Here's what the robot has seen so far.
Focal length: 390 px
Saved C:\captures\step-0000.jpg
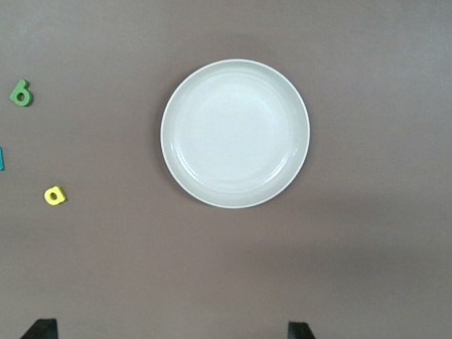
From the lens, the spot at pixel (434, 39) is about 21.4 inches away.
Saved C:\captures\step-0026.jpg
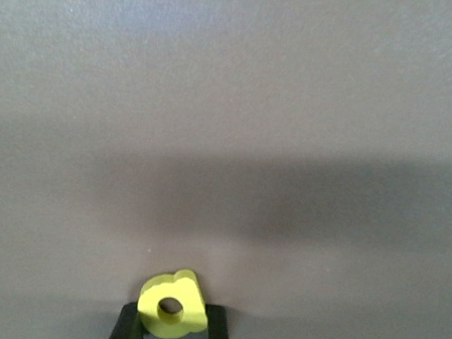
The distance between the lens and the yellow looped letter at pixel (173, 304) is 6.0 inches.
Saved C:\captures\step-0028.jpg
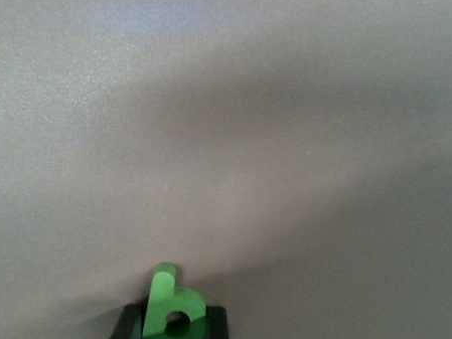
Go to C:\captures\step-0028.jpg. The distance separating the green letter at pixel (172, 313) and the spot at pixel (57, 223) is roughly 2.3 inches.
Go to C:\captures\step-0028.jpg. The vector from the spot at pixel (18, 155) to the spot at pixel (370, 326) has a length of 6.0 inches.
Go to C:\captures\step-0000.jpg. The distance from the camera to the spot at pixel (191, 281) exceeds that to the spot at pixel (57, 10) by 3.3 inches.
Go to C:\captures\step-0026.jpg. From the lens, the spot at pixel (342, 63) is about 5.4 inches away.
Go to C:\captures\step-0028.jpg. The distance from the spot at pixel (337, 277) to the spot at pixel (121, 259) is 3.3 inches.
